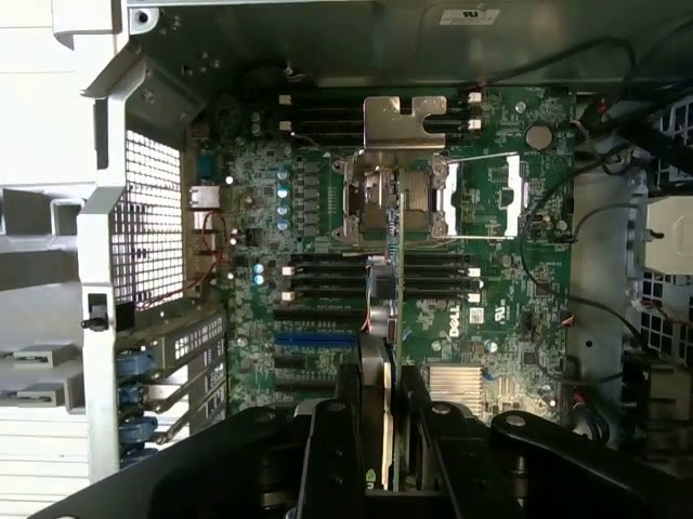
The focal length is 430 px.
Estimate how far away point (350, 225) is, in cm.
34.6
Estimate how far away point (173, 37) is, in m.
0.23
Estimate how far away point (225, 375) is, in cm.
36.8
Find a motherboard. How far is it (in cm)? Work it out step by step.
Position in the image: (306, 280)
Endpoints: (218, 247), (518, 254)
Span in the image = sqrt((518 - 218)^2 + (254 - 247)^2) = 300 px
True span: about 24.6 cm
Depth = focal length * true span / span in the image = 430 * 24.6 / 300 = 35.3 cm
